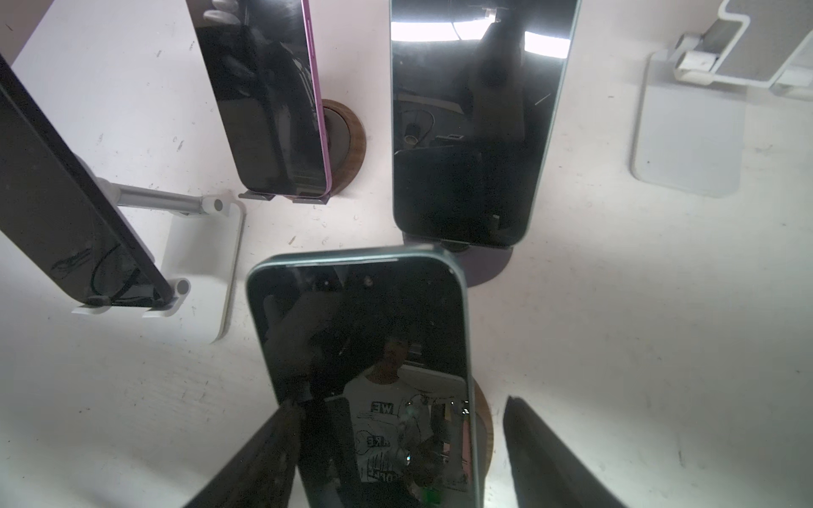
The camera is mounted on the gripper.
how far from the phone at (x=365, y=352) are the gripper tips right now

Roughly 25 mm.

